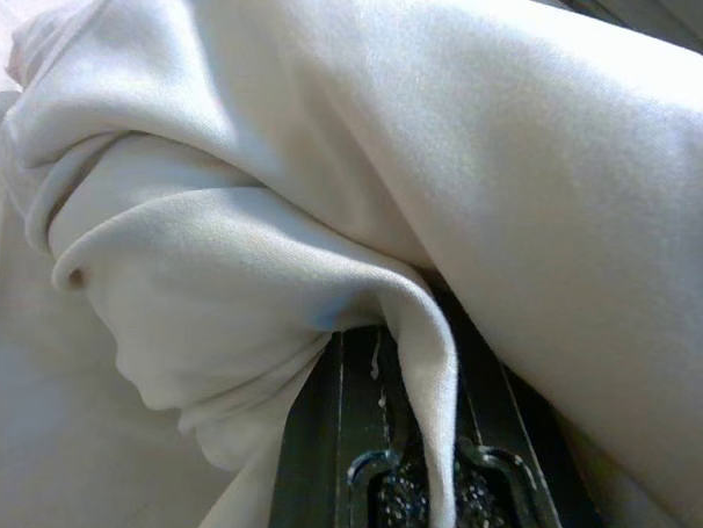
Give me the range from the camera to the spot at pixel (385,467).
~2.3 in.
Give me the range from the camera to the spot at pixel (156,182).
~3.5 in.
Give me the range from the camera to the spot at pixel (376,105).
~2.5 in.
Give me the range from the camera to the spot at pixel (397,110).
~2.5 in.
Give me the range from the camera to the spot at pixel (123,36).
~3.9 in.
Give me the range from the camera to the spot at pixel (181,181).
~3.4 in.
